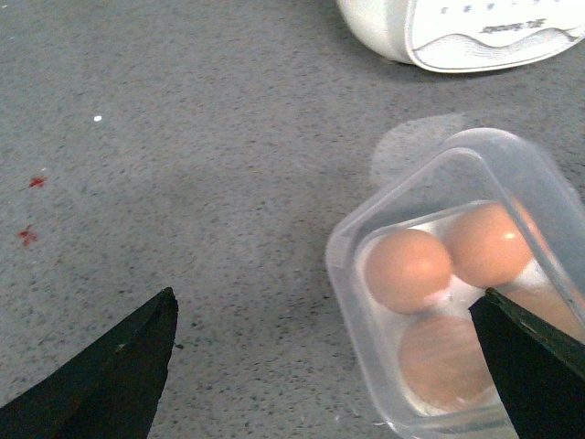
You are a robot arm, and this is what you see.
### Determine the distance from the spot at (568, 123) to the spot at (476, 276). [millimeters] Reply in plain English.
The straight-line distance between the spot at (568, 123) and the spot at (476, 276) is 180 mm.

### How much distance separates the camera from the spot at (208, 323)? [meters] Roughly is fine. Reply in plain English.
From where the picture was taken, the spot at (208, 323) is about 0.21 m away.

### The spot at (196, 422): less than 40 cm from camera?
Yes.

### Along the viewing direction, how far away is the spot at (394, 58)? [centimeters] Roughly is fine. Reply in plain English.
The camera sees the spot at (394, 58) at a depth of 28 cm.

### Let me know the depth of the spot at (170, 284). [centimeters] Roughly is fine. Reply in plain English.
Relative to the camera, the spot at (170, 284) sits at a depth of 22 cm.

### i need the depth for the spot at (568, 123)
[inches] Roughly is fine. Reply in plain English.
The distance between the lens and the spot at (568, 123) is 11 in.

